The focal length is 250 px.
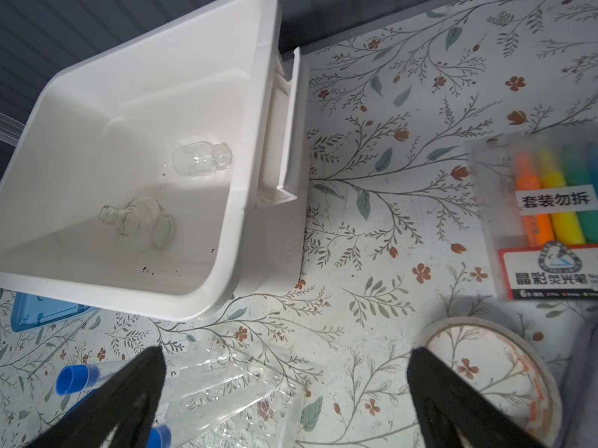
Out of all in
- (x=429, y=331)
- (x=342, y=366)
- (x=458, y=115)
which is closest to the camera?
(x=429, y=331)

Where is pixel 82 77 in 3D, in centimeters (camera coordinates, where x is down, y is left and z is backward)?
(-15.7, 24.8, -27.2)

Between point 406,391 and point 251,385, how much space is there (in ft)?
0.52

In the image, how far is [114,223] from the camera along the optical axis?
0.32 meters

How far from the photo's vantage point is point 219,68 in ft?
0.85

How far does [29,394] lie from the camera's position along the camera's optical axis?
0.40 metres

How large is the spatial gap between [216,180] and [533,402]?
1.293 ft

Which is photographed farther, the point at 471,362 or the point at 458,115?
the point at 458,115

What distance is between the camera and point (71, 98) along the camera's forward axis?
0.928ft

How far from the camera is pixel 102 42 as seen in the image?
42.3cm

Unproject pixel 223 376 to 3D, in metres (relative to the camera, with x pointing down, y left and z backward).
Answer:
(0.165, 0.088, -0.290)

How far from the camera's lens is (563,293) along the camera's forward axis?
20.1cm

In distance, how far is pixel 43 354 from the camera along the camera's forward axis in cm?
41.0

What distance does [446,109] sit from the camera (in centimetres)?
28.9

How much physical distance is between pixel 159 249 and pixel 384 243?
325 millimetres

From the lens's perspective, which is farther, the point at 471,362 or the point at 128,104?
the point at 128,104

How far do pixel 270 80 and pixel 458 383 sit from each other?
170 mm
